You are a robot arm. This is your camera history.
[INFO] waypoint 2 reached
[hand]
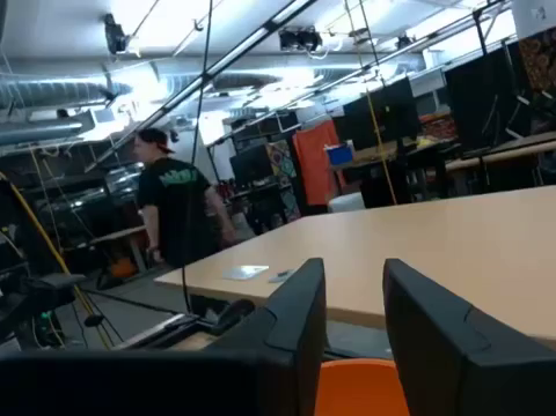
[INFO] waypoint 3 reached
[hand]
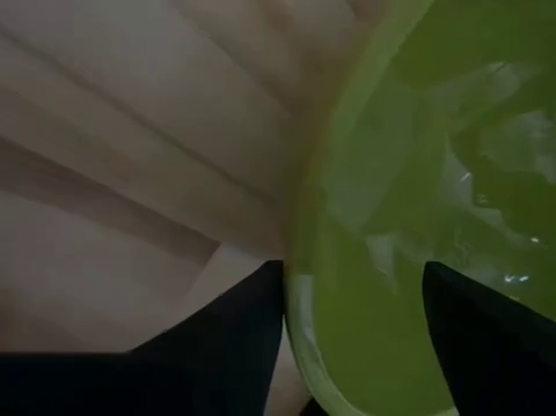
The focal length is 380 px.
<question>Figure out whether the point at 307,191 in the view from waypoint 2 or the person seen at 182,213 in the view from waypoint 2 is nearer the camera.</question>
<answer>The person seen at 182,213 in the view from waypoint 2</answer>
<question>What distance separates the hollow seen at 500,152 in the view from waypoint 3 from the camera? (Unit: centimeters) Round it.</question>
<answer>16 cm</answer>
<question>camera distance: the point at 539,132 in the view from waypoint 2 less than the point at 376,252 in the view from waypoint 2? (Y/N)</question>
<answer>N</answer>
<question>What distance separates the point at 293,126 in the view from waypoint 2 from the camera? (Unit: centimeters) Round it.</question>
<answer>564 cm</answer>
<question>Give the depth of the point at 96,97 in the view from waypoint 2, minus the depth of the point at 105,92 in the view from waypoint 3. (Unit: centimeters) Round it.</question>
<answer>461 cm</answer>
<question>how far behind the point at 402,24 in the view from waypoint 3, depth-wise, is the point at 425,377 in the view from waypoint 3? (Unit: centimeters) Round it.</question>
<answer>7 cm</answer>
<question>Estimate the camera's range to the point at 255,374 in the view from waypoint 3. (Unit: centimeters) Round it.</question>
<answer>8 cm</answer>
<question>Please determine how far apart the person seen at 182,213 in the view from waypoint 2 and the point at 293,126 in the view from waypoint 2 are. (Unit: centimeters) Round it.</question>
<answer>357 cm</answer>
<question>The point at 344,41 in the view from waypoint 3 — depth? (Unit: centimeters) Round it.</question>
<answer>16 cm</answer>
